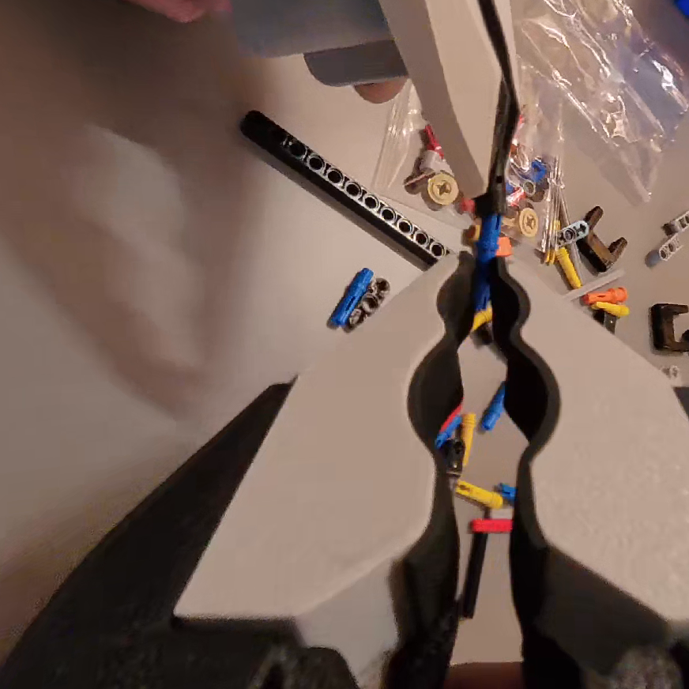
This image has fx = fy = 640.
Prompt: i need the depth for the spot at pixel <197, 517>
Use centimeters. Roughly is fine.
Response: I'd estimate 8 cm.

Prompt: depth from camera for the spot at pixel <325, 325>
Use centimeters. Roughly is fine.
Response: It's roughly 24 cm from the lens.

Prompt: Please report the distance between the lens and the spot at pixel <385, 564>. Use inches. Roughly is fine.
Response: 3 in from the camera.

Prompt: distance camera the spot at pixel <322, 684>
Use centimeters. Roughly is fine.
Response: Roughly 6 cm from the viewpoint.

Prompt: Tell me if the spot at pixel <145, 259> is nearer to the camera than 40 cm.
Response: Yes.

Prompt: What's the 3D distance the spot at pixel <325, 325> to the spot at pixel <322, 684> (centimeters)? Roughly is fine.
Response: It comes to 18 cm.

